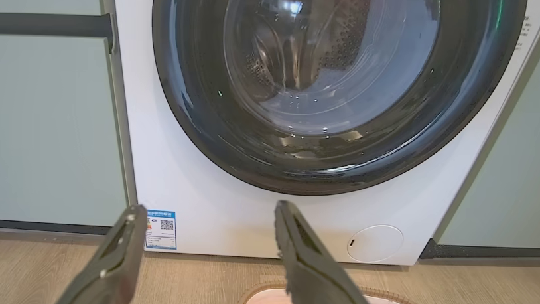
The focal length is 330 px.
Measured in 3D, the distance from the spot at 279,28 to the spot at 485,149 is 42.7 cm.
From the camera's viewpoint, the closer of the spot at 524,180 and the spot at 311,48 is the spot at 311,48.
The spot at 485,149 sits 62.8 cm from the camera.
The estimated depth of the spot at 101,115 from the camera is 51.4 cm.
